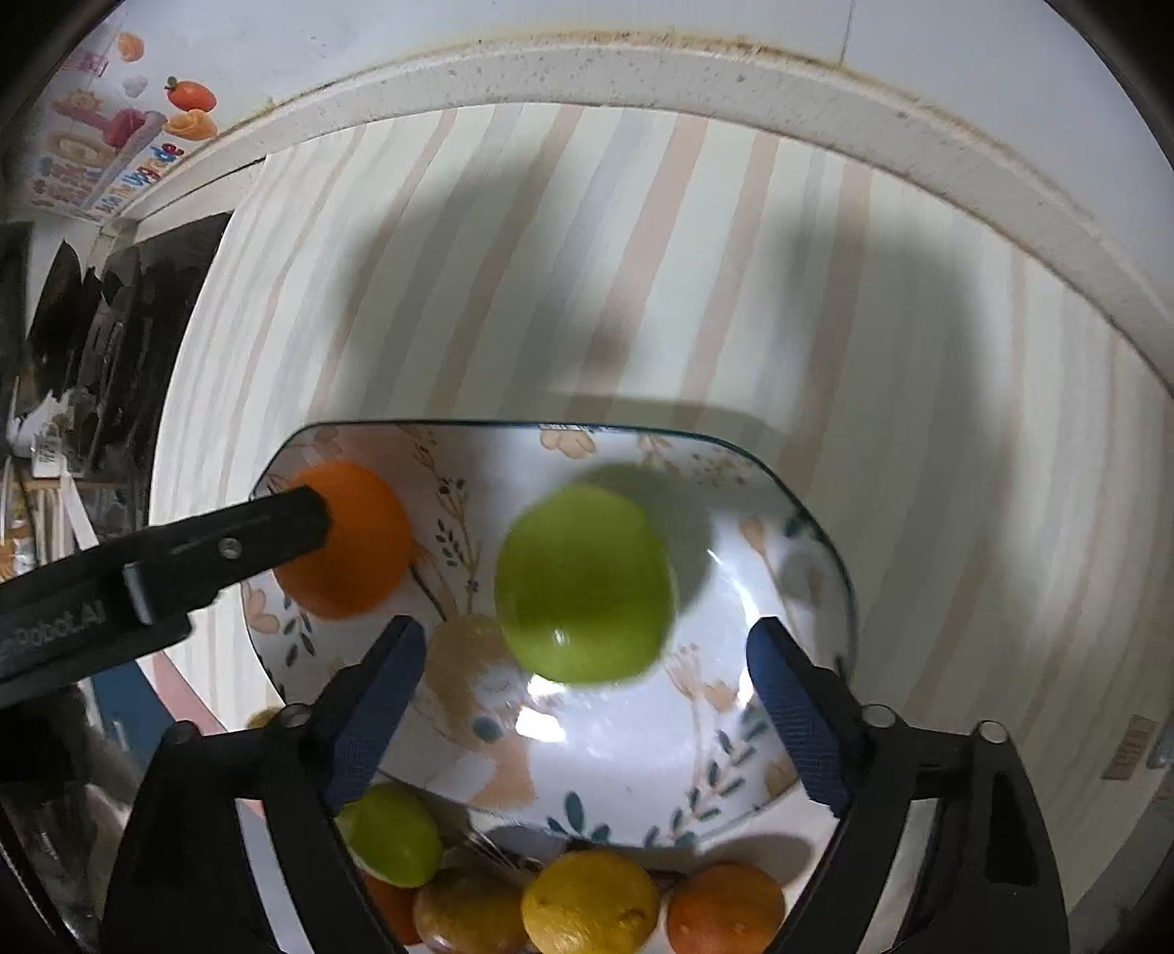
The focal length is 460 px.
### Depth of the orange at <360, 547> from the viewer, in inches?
5.8

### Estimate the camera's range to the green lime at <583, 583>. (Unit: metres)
0.117

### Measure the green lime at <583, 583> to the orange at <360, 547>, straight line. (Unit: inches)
3.4

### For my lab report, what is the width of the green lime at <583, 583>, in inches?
2.0

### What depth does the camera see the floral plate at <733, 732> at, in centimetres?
14.9

